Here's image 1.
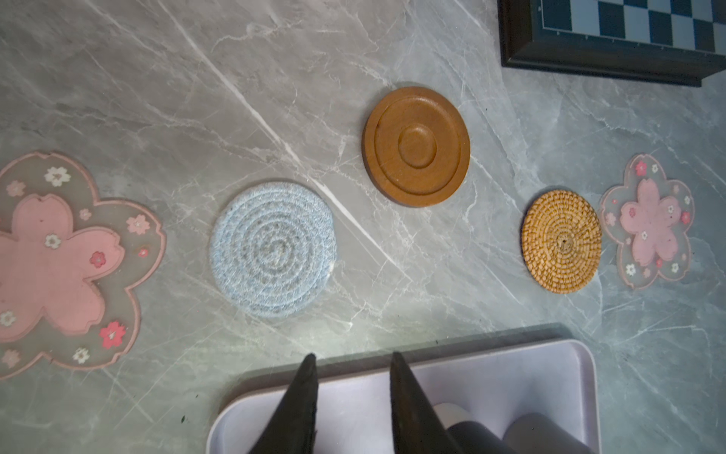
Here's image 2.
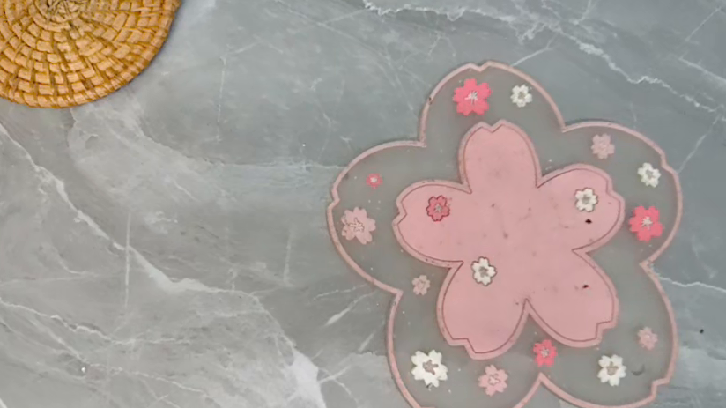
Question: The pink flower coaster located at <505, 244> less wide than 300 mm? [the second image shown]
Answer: yes

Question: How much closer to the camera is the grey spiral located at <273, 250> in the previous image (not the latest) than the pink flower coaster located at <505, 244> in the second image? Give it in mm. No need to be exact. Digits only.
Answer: 39

